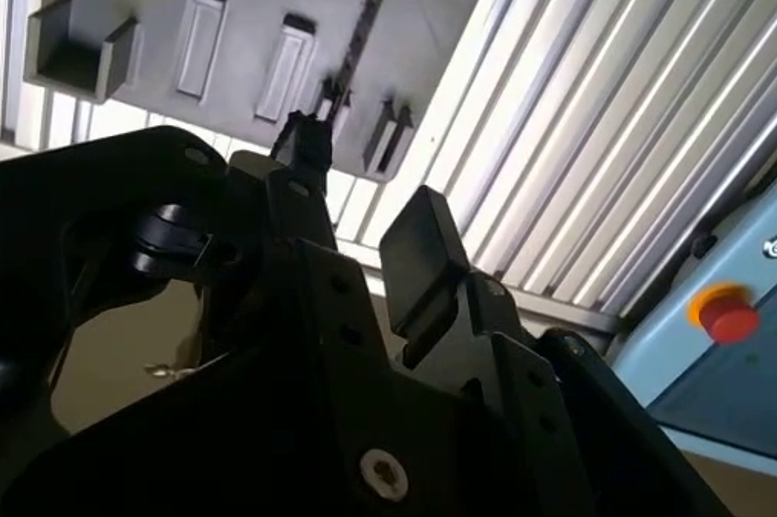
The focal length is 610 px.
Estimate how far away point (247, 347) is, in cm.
8.4
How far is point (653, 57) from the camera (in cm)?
32.9
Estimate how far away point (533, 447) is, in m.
0.07
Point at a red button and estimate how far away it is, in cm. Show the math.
Position in the image: (730, 320)
Edges: (711, 300), (747, 337)
Size in the image = √((747 − 711)² + (337 − 300)²) = 52 px
True size ≈ 2.9 cm
Distance from the camera = focal length × true size / size in the image = 610 × 2.9 / 52 = 34.0 cm
